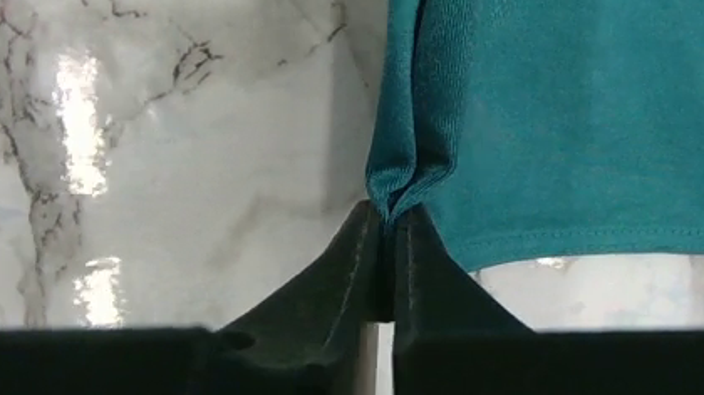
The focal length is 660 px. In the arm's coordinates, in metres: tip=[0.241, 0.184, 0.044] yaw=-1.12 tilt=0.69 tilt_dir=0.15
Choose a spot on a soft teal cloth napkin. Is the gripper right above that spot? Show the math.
Soft teal cloth napkin: at (669, 22)
Going straight down, the gripper lands at: (367, 178)
Error right in the image: about 0.086 m
Error up in the image: about 0.040 m
Image right, in the arm's axes = (cos(yaw), sin(yaw)) = (cos(-1.12), sin(-1.12)) = (0.436, -0.900)
Image up, in the arm's axes = (-sin(yaw), cos(yaw)) = (0.900, 0.436)
Move = error right * image right + error up * image up = 0.086 * (0.436, -0.900) + 0.040 * (0.900, 0.436) = (0.073, -0.060) m
Goal = tip + move = (0.241, 0.184) + (0.073, -0.060) = (0.314, 0.124) m
Distance to move = sqrt(0.073^2 + (-0.060)^2) = 0.094 m
Lined up (within 0.02 m)? 0.094 >= 0.02, so no
